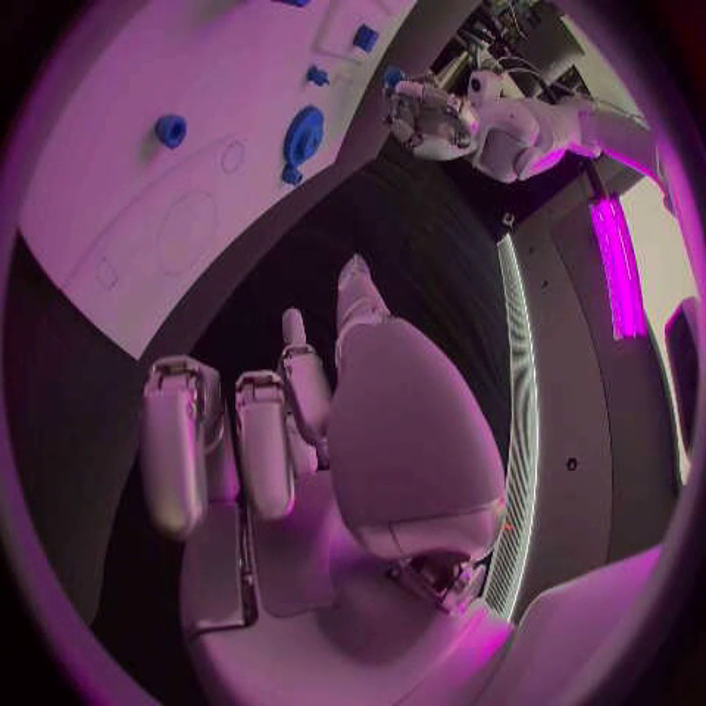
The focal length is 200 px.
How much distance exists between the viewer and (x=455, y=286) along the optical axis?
1.113 metres

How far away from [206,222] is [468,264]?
5.432 ft

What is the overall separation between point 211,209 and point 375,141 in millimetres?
553

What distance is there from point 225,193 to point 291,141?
8.3 centimetres

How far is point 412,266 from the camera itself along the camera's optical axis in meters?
0.967

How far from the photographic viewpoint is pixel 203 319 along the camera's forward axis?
234 mm

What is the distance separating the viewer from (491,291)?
1404 millimetres

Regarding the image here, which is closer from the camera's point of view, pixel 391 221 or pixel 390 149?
pixel 391 221

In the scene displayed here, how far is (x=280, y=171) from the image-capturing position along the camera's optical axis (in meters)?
0.194

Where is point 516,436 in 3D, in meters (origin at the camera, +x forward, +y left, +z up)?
(0.955, -1.092, -0.432)

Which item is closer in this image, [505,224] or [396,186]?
[396,186]

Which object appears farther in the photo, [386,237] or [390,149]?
[390,149]

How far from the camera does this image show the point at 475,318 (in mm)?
1127

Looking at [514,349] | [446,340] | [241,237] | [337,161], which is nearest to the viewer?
[241,237]

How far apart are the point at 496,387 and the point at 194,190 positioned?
144.2cm

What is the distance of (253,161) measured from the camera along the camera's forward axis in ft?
0.467

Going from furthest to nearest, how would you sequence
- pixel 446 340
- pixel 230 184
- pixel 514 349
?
1. pixel 514 349
2. pixel 446 340
3. pixel 230 184

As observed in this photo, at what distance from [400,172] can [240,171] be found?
1.622 meters

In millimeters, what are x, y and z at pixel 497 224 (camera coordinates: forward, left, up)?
(2007, -2034, 1397)

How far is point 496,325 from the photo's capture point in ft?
4.130

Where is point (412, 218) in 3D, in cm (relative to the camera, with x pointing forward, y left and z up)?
(112.4, -41.6, 69.4)

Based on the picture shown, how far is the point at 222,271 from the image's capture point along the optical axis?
0.219 m

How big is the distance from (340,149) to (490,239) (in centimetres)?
252.4
